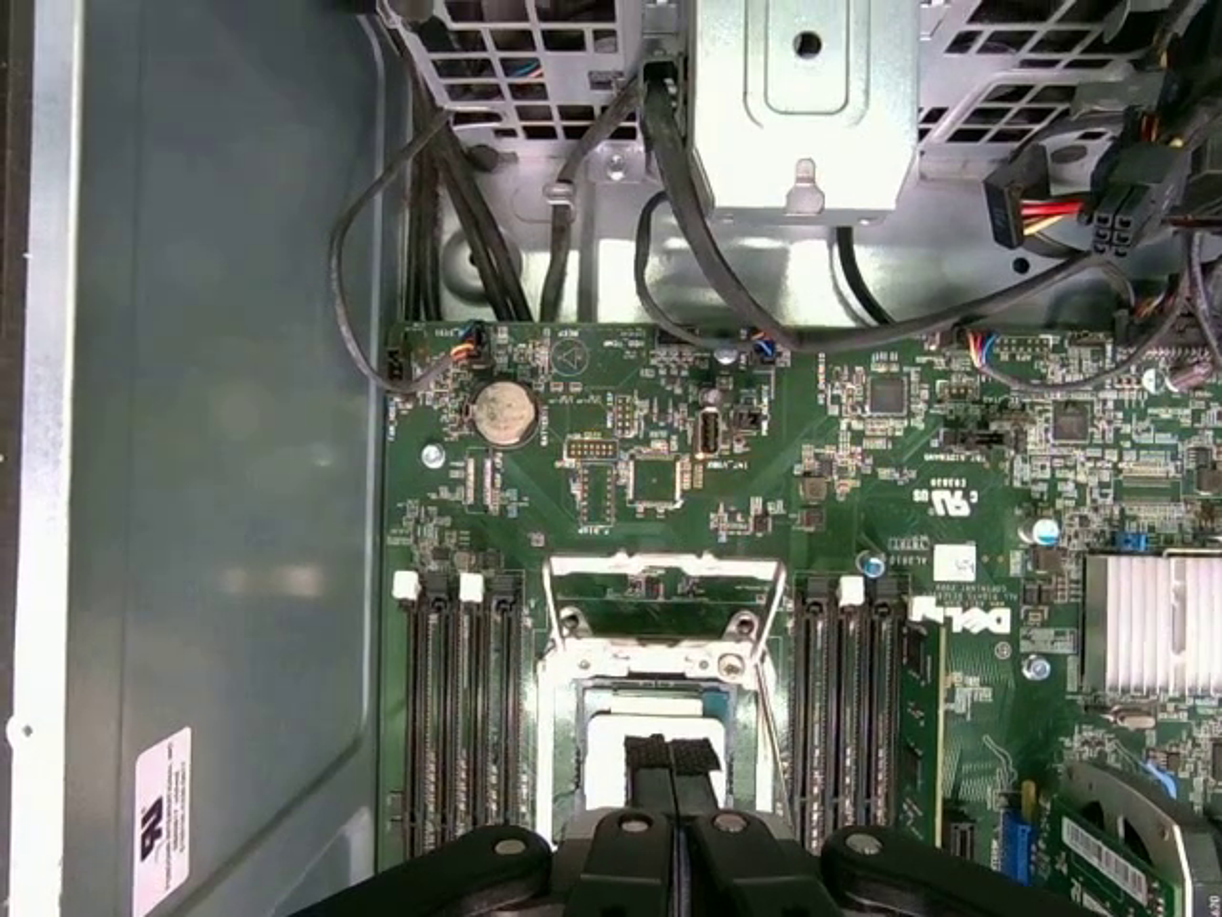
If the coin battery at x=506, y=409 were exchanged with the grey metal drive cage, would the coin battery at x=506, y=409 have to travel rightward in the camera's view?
Yes.
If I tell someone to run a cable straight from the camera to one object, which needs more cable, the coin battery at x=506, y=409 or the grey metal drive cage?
The coin battery.
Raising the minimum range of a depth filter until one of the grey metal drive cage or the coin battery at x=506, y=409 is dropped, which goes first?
The grey metal drive cage.
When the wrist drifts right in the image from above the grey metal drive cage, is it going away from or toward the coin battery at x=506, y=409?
Away from.
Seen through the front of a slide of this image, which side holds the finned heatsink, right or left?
Right.
